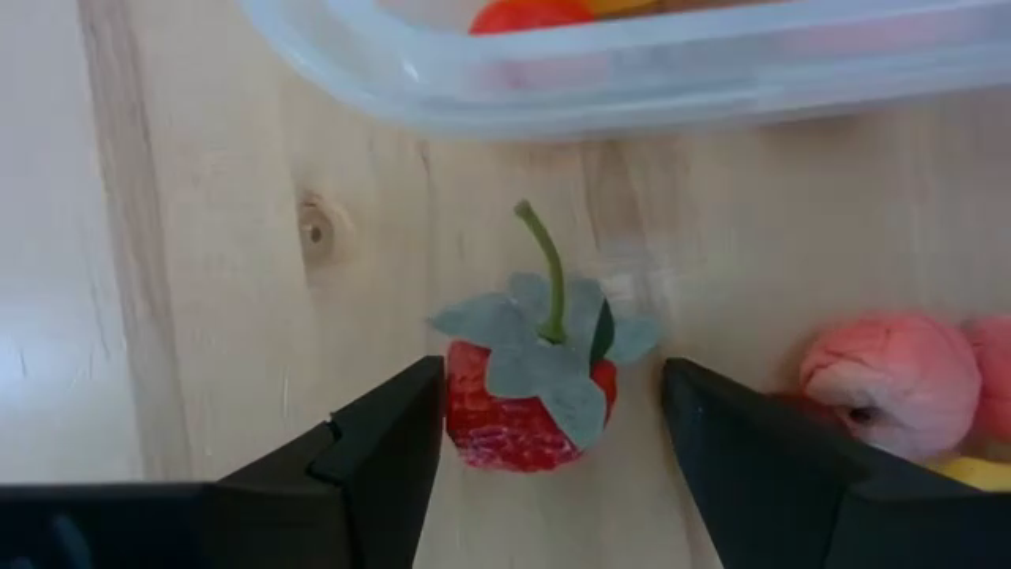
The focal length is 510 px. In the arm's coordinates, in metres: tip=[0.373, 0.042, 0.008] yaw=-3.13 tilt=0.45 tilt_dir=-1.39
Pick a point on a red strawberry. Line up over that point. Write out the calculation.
Red strawberry: pixel (529, 402)
Spot straight below the gripper: (557, 380)
Error right in the picture ~ -0.005 m
Error up in the picture ~ -0.002 m
Picture right, in the arm's axes = (cos(yaw), sin(yaw)) = (cos(-3.13), sin(-3.13)) = (-1.000, -0.012)
Picture up, in the arm's axes = (-sin(yaw), cos(yaw)) = (0.012, -1.000)
Move = error right * picture right + error up * picture up = -0.005 * (-1.000, -0.012) + (-0.002) * (0.012, -1.000) = (0.005, 0.002) m
Target = tip + move = (0.373, 0.042) + (0.005, 0.002) = (0.378, 0.044) m
Distance to move = sqrt(0.005**2 + 0.002**2) = 0.005 m
Lined up before the move (within 0.02 m)? 0.005 < 0.02, so yes
